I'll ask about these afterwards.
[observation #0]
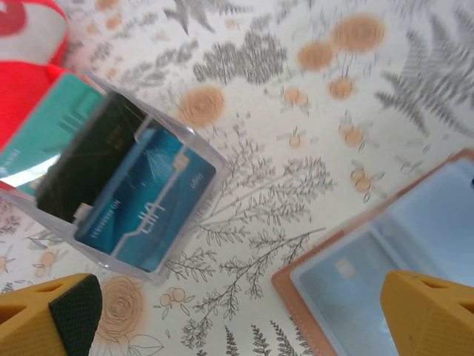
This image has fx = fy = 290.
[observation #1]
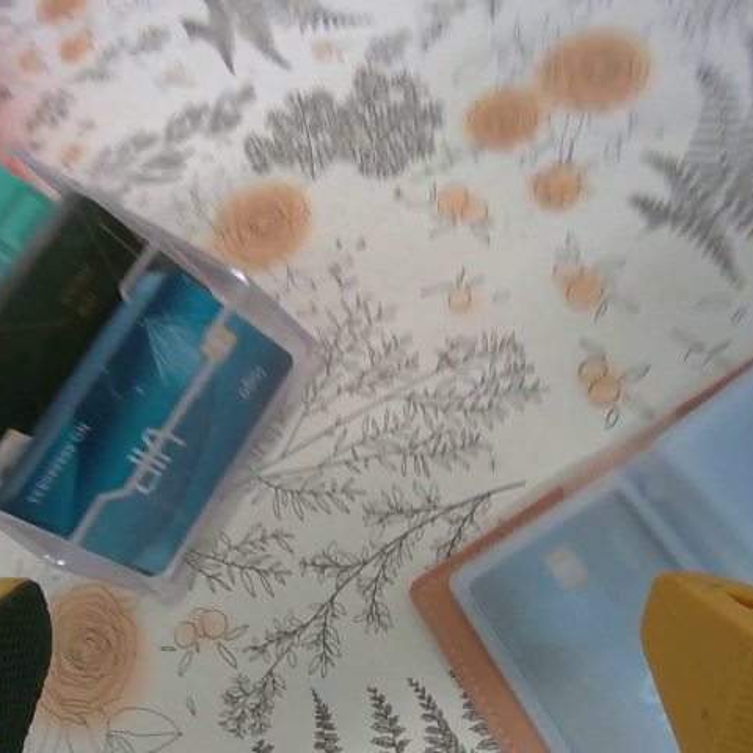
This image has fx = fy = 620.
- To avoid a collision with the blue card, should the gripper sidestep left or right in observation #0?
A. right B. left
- A.
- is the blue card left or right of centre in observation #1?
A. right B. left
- B.
